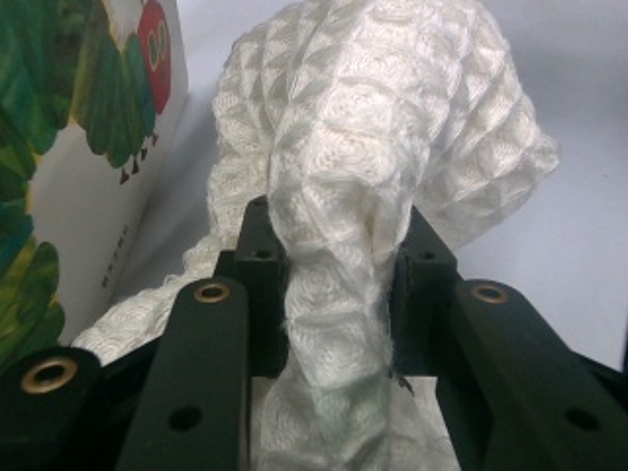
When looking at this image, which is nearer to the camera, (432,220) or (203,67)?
(432,220)

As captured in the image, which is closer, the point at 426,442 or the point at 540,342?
the point at 540,342

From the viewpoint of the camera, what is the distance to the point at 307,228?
8.2 cm

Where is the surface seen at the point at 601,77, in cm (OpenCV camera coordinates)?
(16.2, -8.9, 24.4)

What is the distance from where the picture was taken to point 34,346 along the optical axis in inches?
4.18

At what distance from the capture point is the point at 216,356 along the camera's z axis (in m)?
0.06

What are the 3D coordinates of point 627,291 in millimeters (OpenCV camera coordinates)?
(131, 23, 181)

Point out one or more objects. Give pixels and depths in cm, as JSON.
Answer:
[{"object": "white waffle-knit cloth", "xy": [375, 148], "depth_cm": 8.2}]

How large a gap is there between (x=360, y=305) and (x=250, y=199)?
54mm

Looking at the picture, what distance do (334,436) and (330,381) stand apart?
0.039 feet

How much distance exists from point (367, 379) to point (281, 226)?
35 mm

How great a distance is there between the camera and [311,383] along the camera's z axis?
8.3cm

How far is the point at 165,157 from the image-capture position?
0.19 m

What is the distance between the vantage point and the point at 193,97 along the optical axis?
208 mm

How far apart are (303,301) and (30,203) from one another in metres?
0.07

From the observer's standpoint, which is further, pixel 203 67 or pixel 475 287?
pixel 203 67

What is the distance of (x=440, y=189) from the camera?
11.8 cm

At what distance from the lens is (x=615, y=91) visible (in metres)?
0.24
